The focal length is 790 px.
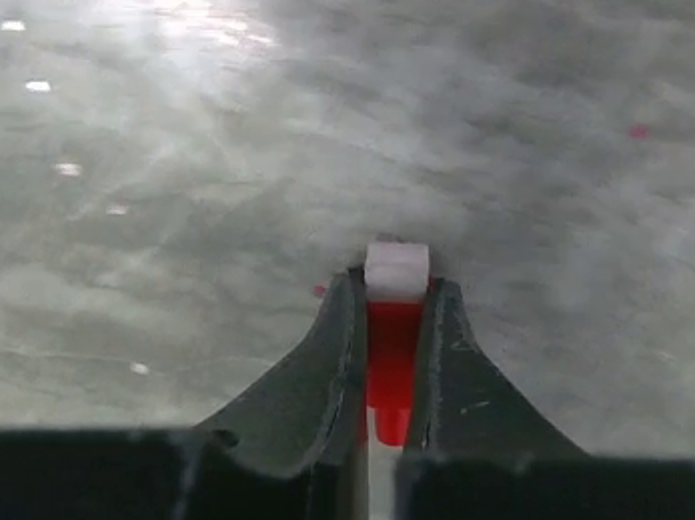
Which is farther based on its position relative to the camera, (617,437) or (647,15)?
(617,437)

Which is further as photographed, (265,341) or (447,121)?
(265,341)

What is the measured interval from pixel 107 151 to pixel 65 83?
0.045 ft

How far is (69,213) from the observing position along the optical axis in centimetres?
15.2

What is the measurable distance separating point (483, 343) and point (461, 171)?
0.125ft

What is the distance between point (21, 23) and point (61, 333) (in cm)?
6.2

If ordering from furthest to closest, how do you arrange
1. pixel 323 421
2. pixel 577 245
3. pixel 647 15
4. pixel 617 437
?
1. pixel 617 437
2. pixel 577 245
3. pixel 647 15
4. pixel 323 421

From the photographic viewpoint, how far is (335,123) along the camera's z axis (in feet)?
0.458

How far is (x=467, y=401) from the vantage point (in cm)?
8.8

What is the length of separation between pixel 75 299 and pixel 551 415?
0.100 meters

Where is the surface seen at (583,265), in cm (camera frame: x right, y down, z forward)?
(4.6, 0.1, 15.0)

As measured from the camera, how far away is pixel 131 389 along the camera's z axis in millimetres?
170

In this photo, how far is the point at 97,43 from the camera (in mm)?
136

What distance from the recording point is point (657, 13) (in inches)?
4.97

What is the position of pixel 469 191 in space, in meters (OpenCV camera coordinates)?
(0.023, -0.013, 0.144)

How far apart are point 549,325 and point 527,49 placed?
5.7 centimetres

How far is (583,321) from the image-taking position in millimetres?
156

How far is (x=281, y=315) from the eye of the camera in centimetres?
15.9

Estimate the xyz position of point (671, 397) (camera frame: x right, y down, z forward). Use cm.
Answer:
(7.0, 3.0, 16.3)

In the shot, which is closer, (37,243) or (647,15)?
(647,15)

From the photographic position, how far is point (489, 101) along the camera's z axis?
0.446ft

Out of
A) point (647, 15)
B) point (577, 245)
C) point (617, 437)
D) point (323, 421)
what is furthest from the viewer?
point (617, 437)

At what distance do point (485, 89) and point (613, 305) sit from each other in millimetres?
52
